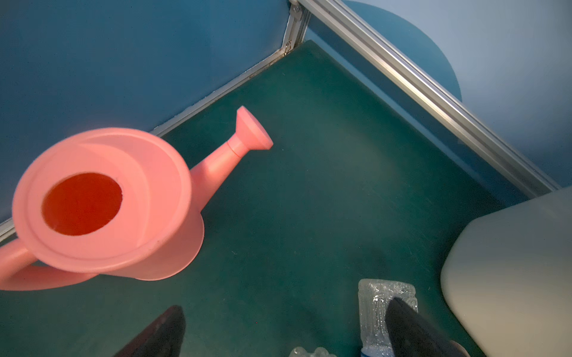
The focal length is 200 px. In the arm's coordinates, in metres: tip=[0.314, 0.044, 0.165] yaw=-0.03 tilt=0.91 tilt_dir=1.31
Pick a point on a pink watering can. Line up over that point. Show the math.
Pink watering can: pixel (140, 223)
Where the gripper would land: (242, 296)
Error right in the image ≈ -0.078 m
Error up in the image ≈ 0.044 m
Image right, in the arm's axes = (cos(yaw), sin(yaw)) = (cos(-0.03), sin(-0.03)) = (1.000, -0.030)
Image up, in the arm's axes = (-sin(yaw), cos(yaw)) = (0.030, 1.000)
Move = error right · image right + error up · image up = -0.078 · (1.000, -0.030) + 0.044 · (0.030, 1.000) = (-0.077, 0.046) m
Goal = tip + move = (0.314, 0.044) + (-0.077, 0.046) = (0.237, 0.090) m
Distance to move = √((-0.077)² + 0.046²) = 0.090 m
Lined up to begin with (within 0.02 m)? 0.090 ≥ 0.02, so no
